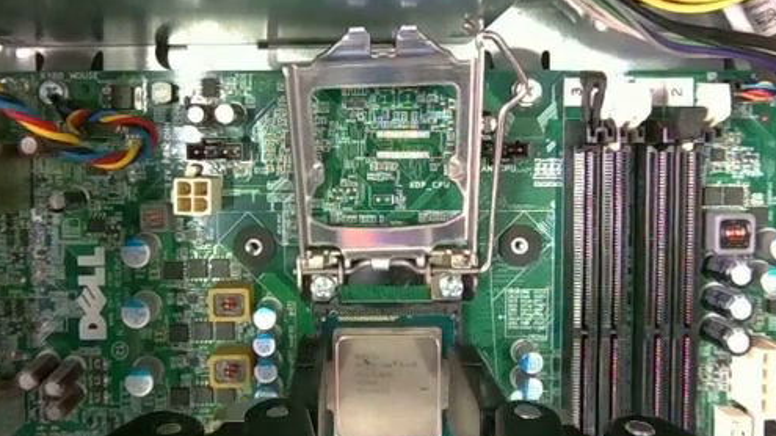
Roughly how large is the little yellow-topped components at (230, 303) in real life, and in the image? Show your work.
Physical size ≈ 1.1 cm
Opposite edges: (230, 283), (230, 322)
Size in pixels = 322 - 283 = 39 px
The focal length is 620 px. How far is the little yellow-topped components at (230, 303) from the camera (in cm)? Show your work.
Depth = focal length · physical size / size in pixels = 620 · 1.1 / 39 = 17.5 cm
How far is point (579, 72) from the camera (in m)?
0.17
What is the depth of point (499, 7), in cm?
13.6
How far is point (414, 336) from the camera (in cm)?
17.0
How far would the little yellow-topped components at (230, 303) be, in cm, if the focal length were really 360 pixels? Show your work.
Depth = focal length · physical size / size in pixels = 360 · 1.1 / 39 = 10.2 cm
